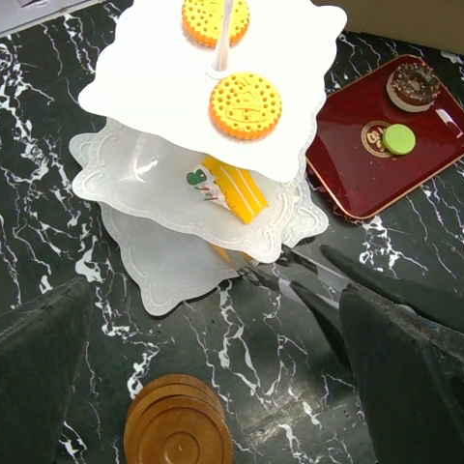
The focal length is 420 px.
1. In the wrist camera image, does the three-tier stand at x=158, y=76 need to be moved right or left to be at the orange cake slice at x=246, y=200?
right
2. In the robot's view, is the chocolate donut at x=414, y=84 narrower than 0.04m?
No.
3. Is the orange cake slice at x=246, y=200 to the left or right of the chocolate donut at x=414, y=84 in the image?
left
4. Identify the direction, left or right, in which the red tray at x=368, y=178 must move to be horizontally centred in the picture.
left
5. To reach where the three-tier stand at x=158, y=76 sits, must the chocolate donut at x=414, y=84 move closer to the camera or farther from the camera?
closer
